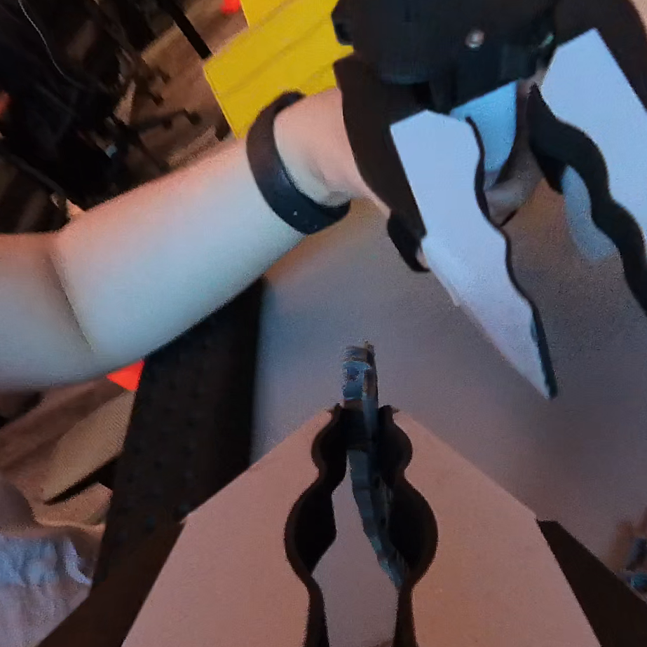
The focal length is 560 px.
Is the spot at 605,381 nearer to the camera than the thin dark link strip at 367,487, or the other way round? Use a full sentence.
Between the thin dark link strip at 367,487 and the spot at 605,381, the one closer to the camera is the thin dark link strip at 367,487.
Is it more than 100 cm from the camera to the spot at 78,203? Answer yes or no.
Yes.
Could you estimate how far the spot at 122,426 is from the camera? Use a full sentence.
The camera is separated from the spot at 122,426 by 60.0 cm.
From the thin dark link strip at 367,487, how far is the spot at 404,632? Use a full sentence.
As the crow flies, the thin dark link strip at 367,487 to the spot at 404,632 is 6.5 cm.
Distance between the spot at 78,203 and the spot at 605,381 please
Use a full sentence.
Between the spot at 78,203 and the spot at 605,381, the distance is 333.9 cm.
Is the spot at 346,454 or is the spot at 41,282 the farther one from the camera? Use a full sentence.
Seen from the camera, of the spot at 346,454 and the spot at 41,282 the further one is the spot at 41,282.
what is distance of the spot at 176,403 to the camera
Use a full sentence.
As far as I can tell, the spot at 176,403 is 36.1 cm from the camera.
